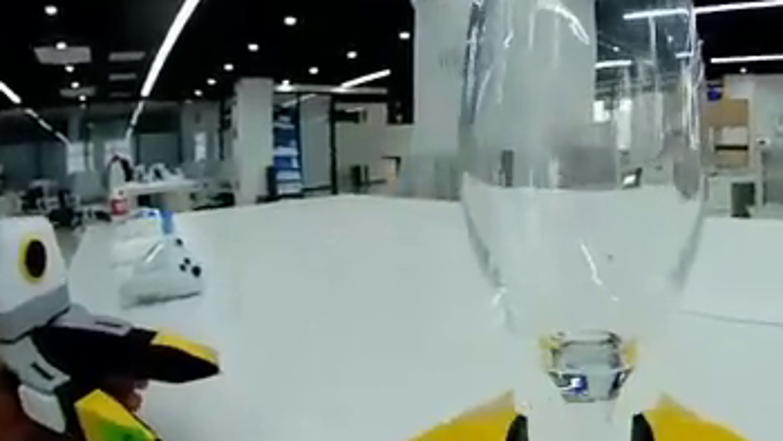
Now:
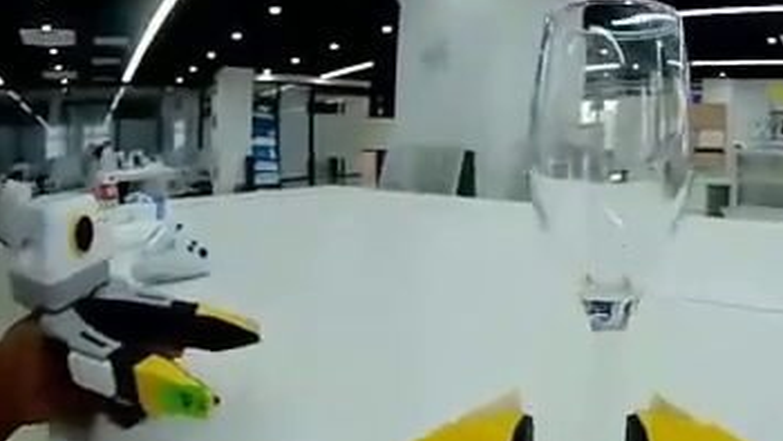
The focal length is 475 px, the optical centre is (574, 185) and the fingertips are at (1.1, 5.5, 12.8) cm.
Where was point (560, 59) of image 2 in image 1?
[514, 43]
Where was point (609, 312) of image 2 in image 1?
[586, 384]
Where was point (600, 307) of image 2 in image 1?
[573, 380]
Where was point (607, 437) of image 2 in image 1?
out of view
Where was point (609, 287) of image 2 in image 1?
[587, 345]
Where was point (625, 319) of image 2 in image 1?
[614, 388]
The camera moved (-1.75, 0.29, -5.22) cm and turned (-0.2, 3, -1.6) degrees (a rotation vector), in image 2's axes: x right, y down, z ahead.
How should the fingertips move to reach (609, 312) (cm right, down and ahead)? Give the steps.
Same point in image 1: (586, 384)
Lens distortion: small
With the camera's turn undone = (586, 384) rotated by (0.2, -3, 1.6) degrees = (556, 382)
Parallax in y = 382 − 312 = 70 px
Pixels from centre = 382 − 185 = 197 px
Depth = (focal length × move down − pixels from centre × move ahead) / parallax = (475 × 0.29 − 197 × (-5.22)) / 70 = (137.75 − (-1028.34)) / 70 = 1166.09 / 70 = 16.7 cm
Right of the camera ≈ 1.3 cm
Down from the camera ≈ 4.6 cm
From the fingertips = (right, down, depth) − fingertips = (1.3, 4.6, 16.7) − (1.1, 5.5, 12.8) = (0.2, -0.9, 3.9) cm
Is that point where the fingertips would close? no
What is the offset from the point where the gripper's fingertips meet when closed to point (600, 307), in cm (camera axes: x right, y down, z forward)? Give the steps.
Same point in image 1: (573, 380)
Lens distortion: small
With the camera's turn undone = (573, 380) rotated by (0.2, -3, 1.6) degrees = (543, 378)
Parallax in y = 378 − 307 = 71 px
Pixels from centre = 378 − 185 = 193 px
Depth = (focal length × move down − pixels from centre × move ahead) / parallax = (475 × 0.29 − 193 × (-5.22)) / 71 = (137.75 − (-1007.46)) / 71 = 1145.21 / 71 = 16.1 cm
Right of the camera = (x − centre x) × depth / focal length = (600 − 574) × 16.1 / 475 = 0.9 cm
Down from the camera = (y − centre y) × depth / focal length = (307 − 185) × 16.1 / 475 = 4.1 cm
From the fingertips = (right, down, depth) − fingertips = (0.9, 4.1, 16.1) − (1.1, 5.5, 12.8) = (-0.2, -1.4, 3.3) cm
Is that point where the fingertips would close? no
